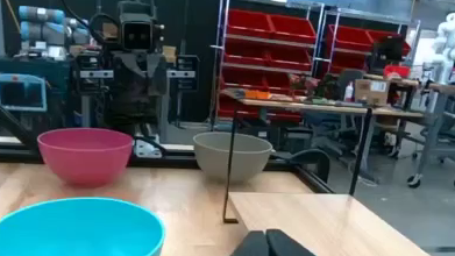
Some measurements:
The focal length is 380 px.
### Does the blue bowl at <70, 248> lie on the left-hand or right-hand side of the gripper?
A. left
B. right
A

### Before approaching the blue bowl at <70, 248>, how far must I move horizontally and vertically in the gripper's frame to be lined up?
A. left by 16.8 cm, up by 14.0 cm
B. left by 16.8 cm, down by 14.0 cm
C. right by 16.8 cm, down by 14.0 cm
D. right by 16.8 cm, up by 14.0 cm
B

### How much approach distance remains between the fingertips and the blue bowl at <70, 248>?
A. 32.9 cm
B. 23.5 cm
B

